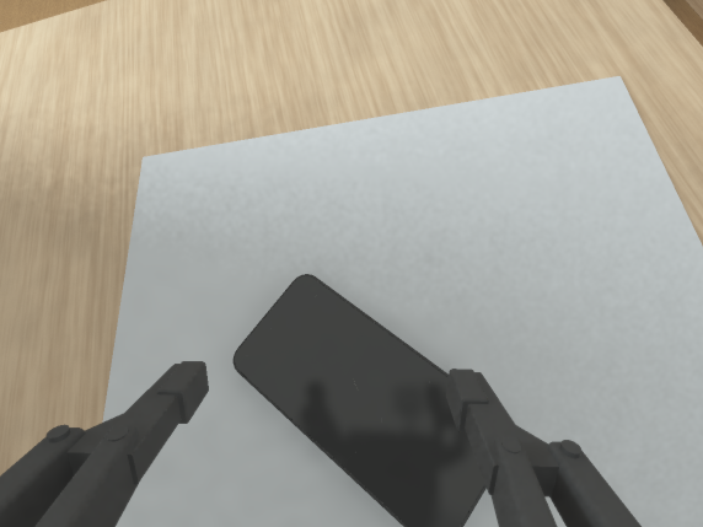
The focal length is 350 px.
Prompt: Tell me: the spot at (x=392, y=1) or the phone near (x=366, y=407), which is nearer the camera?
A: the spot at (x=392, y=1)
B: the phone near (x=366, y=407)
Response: B: the phone near (x=366, y=407)

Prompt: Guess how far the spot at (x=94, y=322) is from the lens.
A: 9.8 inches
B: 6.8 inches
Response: A: 9.8 inches

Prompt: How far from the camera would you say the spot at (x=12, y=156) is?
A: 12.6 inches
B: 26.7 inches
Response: A: 12.6 inches

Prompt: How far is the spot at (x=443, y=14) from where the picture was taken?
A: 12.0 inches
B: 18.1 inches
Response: A: 12.0 inches

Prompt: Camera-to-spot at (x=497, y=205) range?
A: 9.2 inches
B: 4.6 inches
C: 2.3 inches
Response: A: 9.2 inches

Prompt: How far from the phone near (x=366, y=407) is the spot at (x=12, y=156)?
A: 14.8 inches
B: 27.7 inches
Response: A: 14.8 inches

